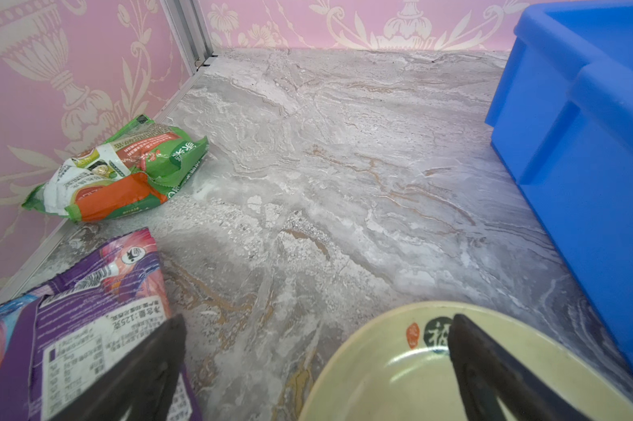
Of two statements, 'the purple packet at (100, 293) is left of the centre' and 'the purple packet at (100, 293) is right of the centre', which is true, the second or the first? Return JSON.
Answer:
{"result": "the first"}
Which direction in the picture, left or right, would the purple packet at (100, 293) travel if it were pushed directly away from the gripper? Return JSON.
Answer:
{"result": "left"}
